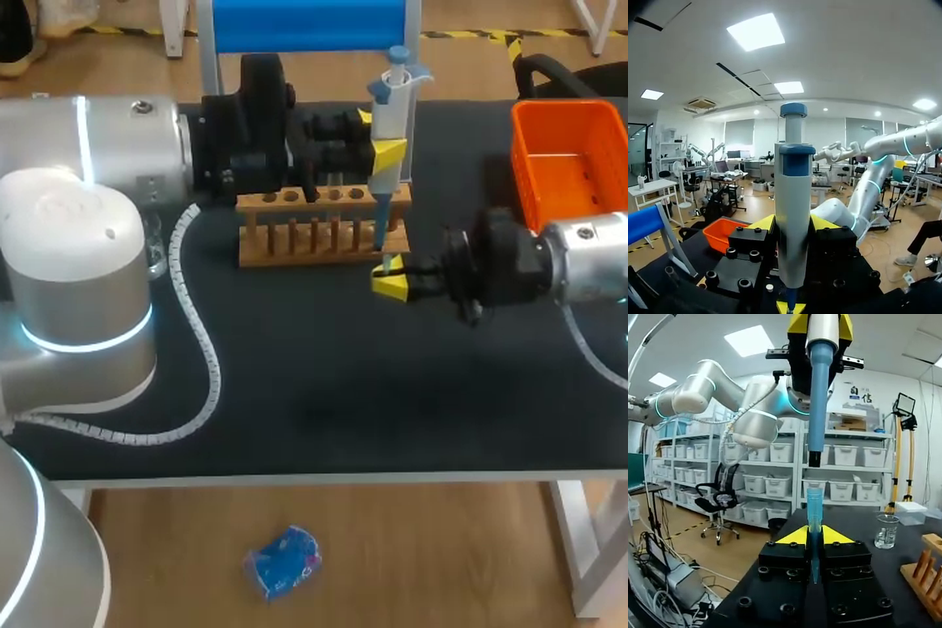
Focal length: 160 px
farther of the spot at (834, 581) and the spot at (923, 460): the spot at (923, 460)
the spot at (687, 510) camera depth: 9 ft
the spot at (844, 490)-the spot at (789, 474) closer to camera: the spot at (844, 490)
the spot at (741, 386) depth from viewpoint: 9 ft
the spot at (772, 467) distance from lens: 8 ft
